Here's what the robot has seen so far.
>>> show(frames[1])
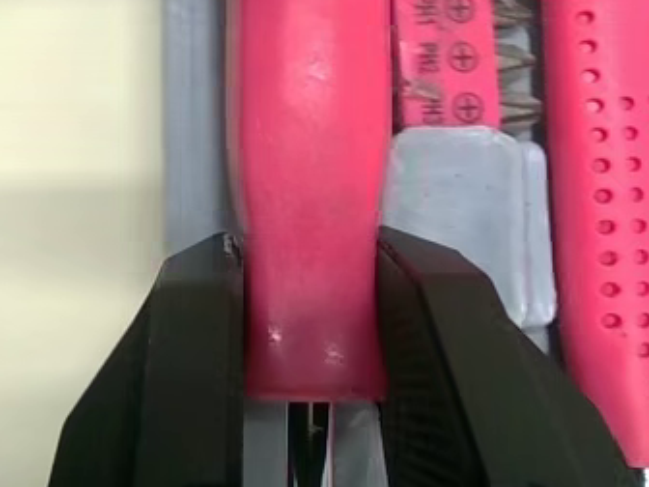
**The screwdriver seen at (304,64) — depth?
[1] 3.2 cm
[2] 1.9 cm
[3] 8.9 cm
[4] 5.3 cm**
[3]

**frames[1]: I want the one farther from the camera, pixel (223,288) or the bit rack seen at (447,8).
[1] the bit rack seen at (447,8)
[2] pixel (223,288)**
[1]

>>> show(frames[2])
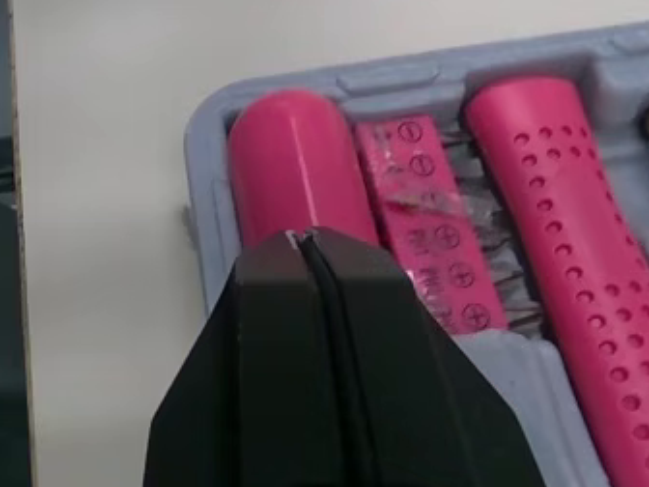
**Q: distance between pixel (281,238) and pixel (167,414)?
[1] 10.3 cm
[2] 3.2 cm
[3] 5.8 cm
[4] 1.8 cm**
[2]

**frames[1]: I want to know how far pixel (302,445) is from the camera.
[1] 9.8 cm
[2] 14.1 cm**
[1]

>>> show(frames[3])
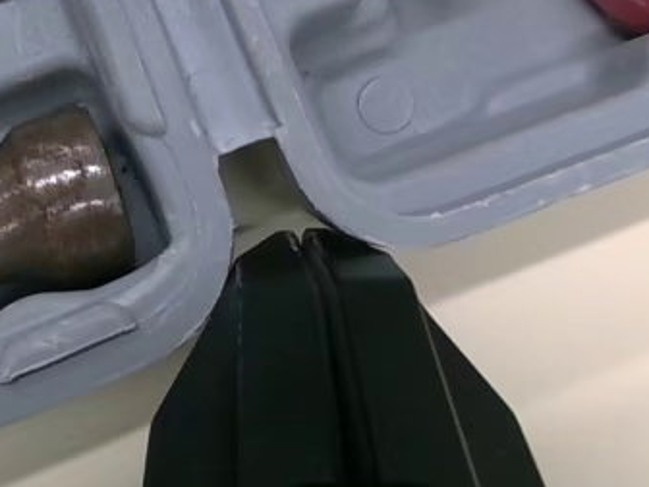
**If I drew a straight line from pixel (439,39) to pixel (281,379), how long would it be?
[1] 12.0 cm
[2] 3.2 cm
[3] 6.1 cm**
[3]

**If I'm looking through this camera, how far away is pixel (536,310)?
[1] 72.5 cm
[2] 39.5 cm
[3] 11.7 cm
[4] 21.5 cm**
[3]

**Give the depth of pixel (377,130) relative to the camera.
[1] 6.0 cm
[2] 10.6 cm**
[2]

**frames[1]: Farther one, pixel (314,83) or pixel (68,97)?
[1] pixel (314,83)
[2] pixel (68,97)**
[2]

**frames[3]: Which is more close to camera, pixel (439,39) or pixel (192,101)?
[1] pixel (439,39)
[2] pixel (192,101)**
[2]

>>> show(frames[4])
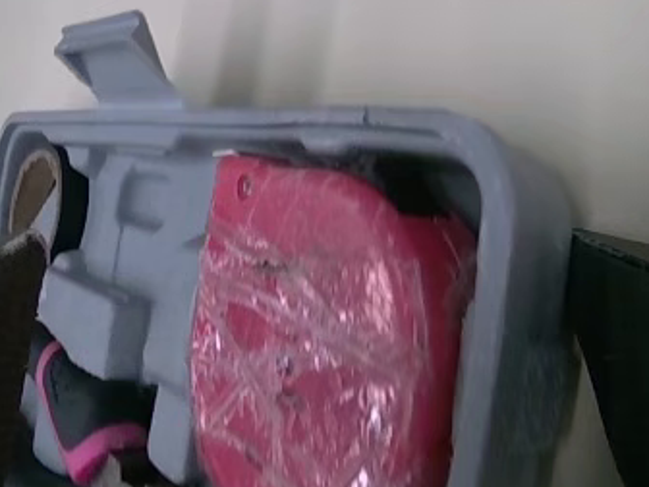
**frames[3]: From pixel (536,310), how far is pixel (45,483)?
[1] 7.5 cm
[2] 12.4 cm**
[1]

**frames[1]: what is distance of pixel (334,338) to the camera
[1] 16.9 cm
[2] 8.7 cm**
[2]

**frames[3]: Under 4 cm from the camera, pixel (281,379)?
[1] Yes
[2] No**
[2]

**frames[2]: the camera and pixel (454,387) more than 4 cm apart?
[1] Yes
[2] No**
[1]

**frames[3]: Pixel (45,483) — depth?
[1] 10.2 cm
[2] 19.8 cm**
[1]

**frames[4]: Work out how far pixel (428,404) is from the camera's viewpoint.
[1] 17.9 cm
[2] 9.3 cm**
[2]

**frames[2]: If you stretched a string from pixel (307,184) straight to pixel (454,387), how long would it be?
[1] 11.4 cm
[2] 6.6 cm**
[2]

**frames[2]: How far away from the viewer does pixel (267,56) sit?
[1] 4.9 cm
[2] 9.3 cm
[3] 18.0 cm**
[3]

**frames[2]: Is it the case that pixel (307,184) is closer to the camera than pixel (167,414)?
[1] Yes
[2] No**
[2]

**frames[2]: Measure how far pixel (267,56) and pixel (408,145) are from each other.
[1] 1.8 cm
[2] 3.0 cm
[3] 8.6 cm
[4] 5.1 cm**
[4]

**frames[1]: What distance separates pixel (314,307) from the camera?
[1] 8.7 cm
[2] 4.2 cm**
[1]

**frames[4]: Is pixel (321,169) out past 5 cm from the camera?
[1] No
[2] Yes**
[2]

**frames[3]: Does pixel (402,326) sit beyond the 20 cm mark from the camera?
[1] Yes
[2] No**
[2]

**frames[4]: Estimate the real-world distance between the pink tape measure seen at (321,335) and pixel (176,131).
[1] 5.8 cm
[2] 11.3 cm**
[1]

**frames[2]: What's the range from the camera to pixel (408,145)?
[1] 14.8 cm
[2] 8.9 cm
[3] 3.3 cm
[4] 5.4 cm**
[1]

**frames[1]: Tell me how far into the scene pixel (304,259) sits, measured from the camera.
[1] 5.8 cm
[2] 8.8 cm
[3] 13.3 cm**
[2]

